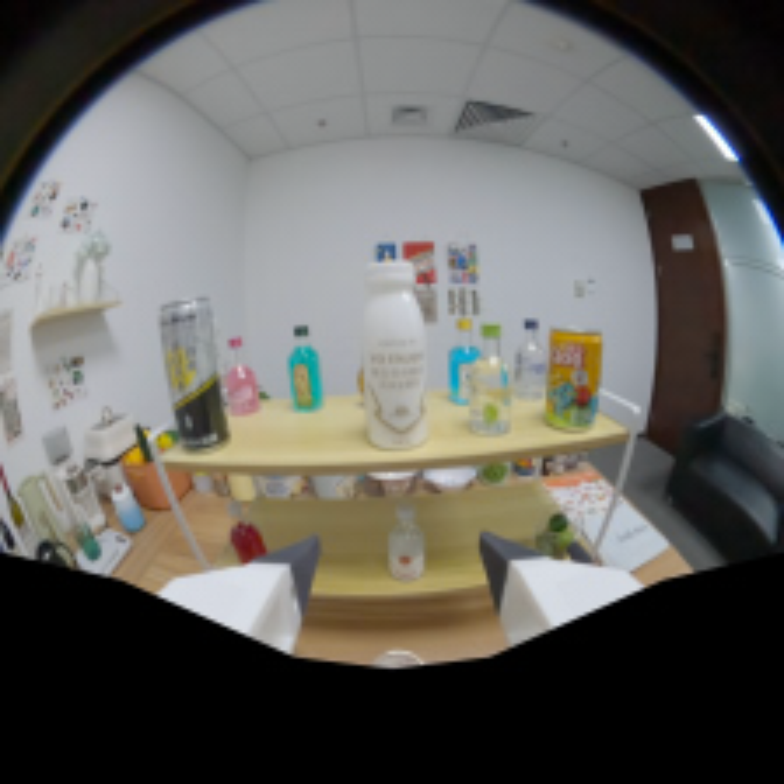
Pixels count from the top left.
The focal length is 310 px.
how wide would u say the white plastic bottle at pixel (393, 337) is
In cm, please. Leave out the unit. 4.6
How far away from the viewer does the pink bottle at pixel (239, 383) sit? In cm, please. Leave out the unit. 34.7
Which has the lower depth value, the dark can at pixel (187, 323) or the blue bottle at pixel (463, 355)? dark can
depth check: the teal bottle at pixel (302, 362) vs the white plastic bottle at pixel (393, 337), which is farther teal bottle
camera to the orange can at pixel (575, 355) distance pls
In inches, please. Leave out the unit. 9.0
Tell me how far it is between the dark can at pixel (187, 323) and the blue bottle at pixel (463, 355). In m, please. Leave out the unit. 0.287
